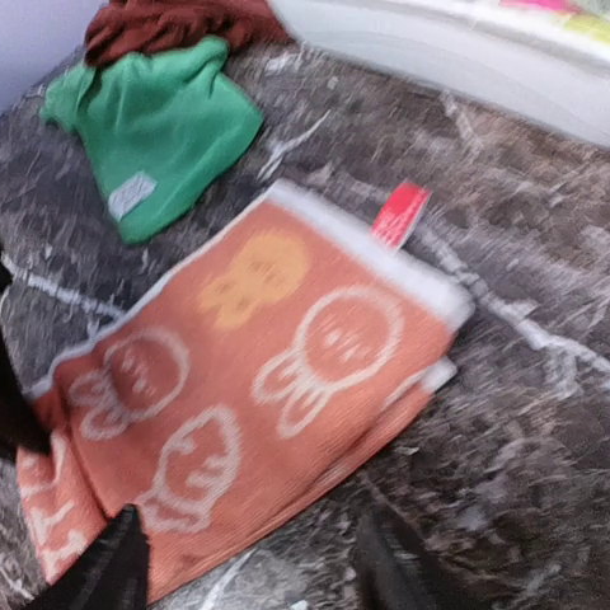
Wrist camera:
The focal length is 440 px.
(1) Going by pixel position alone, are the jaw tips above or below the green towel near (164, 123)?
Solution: The jaw tips appear below the green towel near (164, 123) in the shot.
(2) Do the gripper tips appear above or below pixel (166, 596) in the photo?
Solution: The gripper tips appear above pixel (166, 596) in the photo.
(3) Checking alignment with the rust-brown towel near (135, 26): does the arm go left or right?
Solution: Aligning the TCP with the rust-brown towel near (135, 26) requires a shift to the left.
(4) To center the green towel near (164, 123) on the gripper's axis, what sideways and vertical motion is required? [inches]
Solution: The alignment correction needed for the green towel near (164, 123) in the end effector's frame is 2.6 inches to the left and 3.1 inches up.
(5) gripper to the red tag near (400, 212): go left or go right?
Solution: Relative to the gripper, the red tag near (400, 212) is on the right.
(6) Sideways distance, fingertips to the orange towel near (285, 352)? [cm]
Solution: I need to move sideways to line up with the orange towel near (285, 352), and the move is 1.3 centimeters to the right.
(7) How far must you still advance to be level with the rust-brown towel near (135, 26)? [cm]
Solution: In the pointing direction, the distance still to close between the jaws and the rust-brown towel near (135, 26) is 33.8 centimeters.
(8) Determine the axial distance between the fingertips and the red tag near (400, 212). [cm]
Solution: The forward distance from the fingertips along the tool axis to the red tag near (400, 212) is 12.9 centimeters.
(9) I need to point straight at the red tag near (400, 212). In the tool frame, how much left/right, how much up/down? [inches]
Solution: Aligning the claw with the red tag near (400, 212) in gripper coordinates takes 2.7 inches to the right and 1.7 inches up.
